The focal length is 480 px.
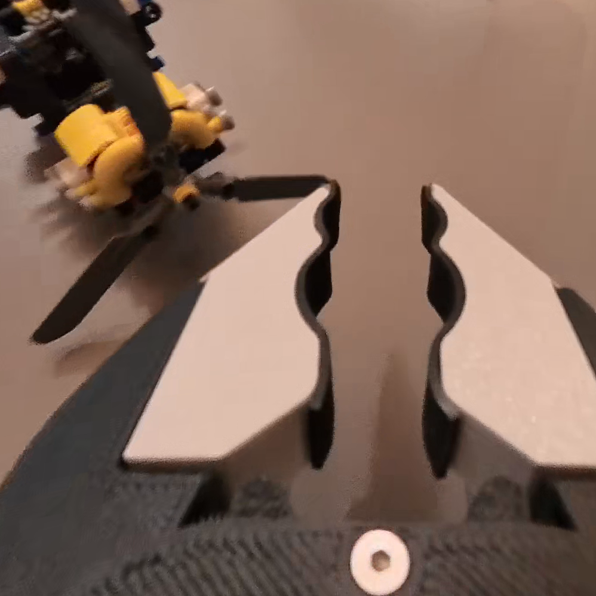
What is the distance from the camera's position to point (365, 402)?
0.172m

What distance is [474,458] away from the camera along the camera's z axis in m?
0.071

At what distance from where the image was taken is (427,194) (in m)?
0.121

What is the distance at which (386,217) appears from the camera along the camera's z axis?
0.670ft

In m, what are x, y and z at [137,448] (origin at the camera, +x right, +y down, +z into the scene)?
(-0.020, 0.019, 0.073)

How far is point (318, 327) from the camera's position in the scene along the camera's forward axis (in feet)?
0.285

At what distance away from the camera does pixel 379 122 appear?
0.228 meters

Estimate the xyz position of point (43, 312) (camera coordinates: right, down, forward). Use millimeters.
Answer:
(-86, 3, 190)

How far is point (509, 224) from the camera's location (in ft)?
0.659

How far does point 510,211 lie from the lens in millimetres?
204

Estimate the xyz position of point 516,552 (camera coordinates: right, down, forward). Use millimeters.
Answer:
(23, 26, 52)

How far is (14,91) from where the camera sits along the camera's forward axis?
0.174m
